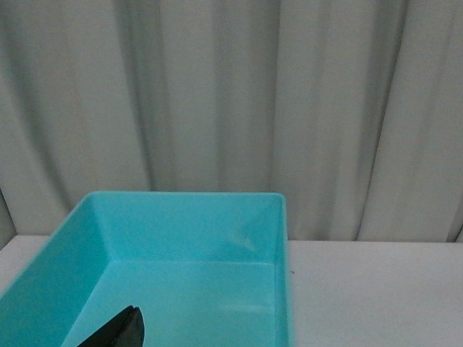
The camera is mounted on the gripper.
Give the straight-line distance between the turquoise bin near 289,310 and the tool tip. 0.220 metres
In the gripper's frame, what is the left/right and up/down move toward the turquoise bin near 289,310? right by 0.012 metres; down by 0.147 metres
